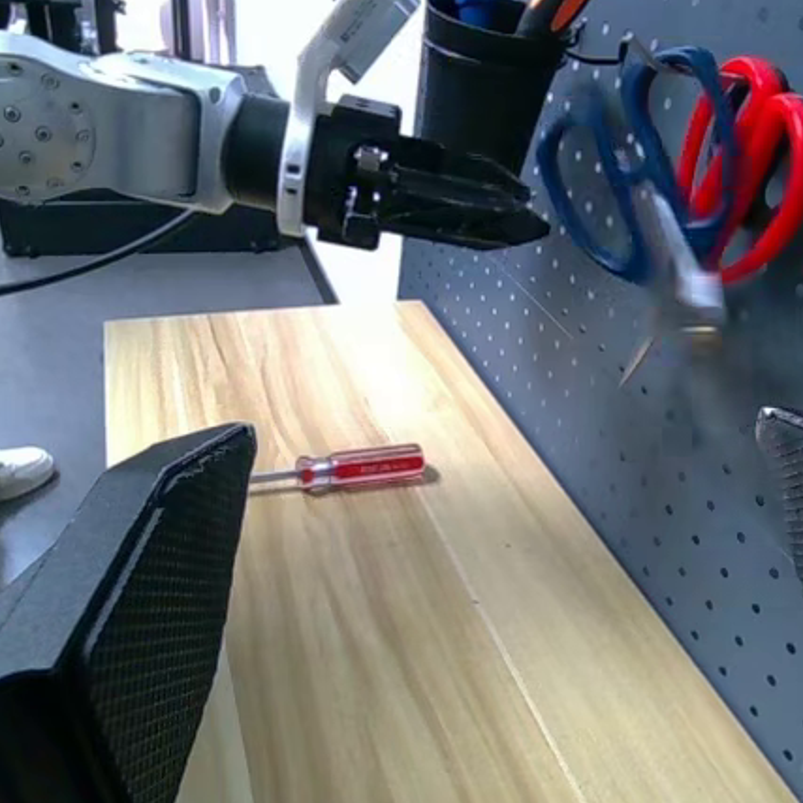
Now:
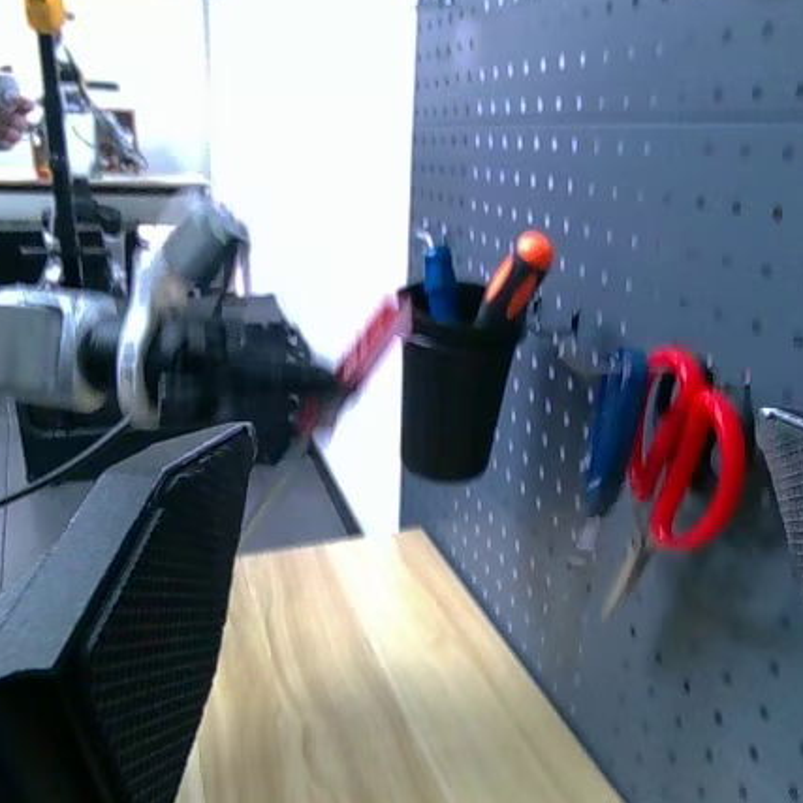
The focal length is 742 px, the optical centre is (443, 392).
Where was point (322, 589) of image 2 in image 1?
[318, 349]
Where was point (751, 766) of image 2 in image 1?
[754, 513]
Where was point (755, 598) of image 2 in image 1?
[789, 346]
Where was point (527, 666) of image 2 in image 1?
[524, 432]
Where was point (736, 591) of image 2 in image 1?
[769, 340]
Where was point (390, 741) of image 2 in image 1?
[387, 487]
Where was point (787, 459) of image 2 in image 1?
on the gripper
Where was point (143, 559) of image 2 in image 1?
on the gripper
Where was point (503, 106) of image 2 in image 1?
out of view
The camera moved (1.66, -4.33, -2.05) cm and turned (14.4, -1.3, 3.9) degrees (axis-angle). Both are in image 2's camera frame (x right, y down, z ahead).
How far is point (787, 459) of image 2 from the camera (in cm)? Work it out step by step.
In image 1: it moves with the camera, so can't triangulate
Depth by eye: about 10.0 cm
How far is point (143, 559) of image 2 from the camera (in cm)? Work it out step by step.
In image 1: it moves with the camera, so can't triangulate
Depth by eye: about 6.7 cm
